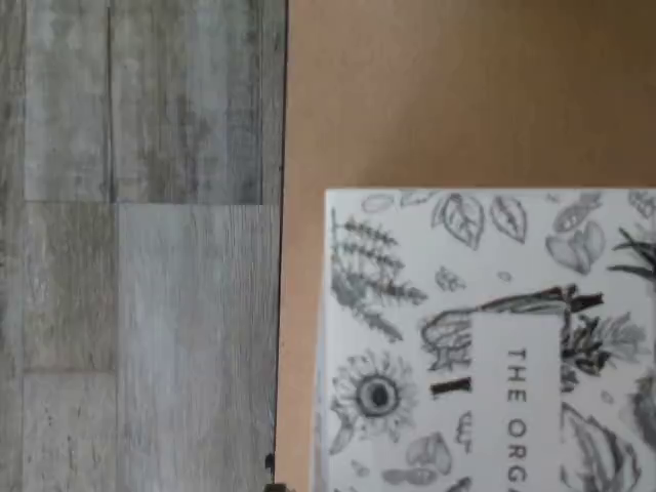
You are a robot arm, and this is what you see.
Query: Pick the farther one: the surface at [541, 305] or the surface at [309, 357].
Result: surface at [309, 357]
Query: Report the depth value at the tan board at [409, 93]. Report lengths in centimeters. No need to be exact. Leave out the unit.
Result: 29
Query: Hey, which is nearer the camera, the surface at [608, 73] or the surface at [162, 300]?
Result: surface at [608, 73]
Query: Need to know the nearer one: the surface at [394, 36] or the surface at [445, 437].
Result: surface at [445, 437]
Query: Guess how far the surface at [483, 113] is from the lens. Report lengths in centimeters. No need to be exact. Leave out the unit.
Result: 29
